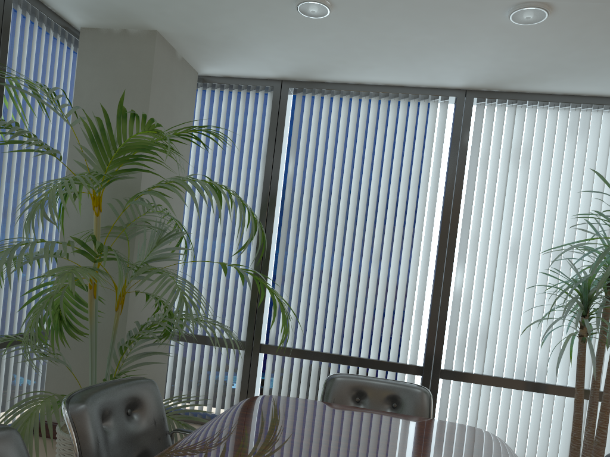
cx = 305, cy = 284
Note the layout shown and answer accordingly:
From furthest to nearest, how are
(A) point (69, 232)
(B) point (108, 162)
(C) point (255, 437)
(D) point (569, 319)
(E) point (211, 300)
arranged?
(E) point (211, 300)
(D) point (569, 319)
(A) point (69, 232)
(B) point (108, 162)
(C) point (255, 437)

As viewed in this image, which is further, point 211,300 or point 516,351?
point 211,300

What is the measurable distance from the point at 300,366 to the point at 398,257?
4.18ft

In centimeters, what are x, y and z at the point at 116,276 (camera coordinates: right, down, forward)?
(-137, -6, 382)

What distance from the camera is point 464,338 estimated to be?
14.2ft

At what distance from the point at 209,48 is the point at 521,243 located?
289 centimetres

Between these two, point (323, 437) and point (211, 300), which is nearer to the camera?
point (323, 437)

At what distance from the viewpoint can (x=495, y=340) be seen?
4270mm

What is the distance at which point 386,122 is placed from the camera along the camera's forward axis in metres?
4.46

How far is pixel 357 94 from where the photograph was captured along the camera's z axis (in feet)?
14.5

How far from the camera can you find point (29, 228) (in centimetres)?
248

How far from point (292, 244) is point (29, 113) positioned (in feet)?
7.23

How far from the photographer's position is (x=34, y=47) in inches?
143

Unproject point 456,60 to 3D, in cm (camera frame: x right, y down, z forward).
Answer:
(106, -157, 369)

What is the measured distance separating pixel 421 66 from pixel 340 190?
3.86 feet

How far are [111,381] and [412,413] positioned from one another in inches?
65.1

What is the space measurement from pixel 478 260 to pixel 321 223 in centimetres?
134

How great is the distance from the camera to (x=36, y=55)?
373cm

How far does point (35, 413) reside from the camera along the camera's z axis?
246 cm

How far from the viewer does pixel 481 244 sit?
4313 mm

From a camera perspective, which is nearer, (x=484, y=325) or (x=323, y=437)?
(x=323, y=437)

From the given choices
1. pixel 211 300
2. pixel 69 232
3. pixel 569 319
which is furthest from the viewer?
pixel 211 300

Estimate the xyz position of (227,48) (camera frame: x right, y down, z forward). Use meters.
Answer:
(-0.58, -1.76, 3.93)
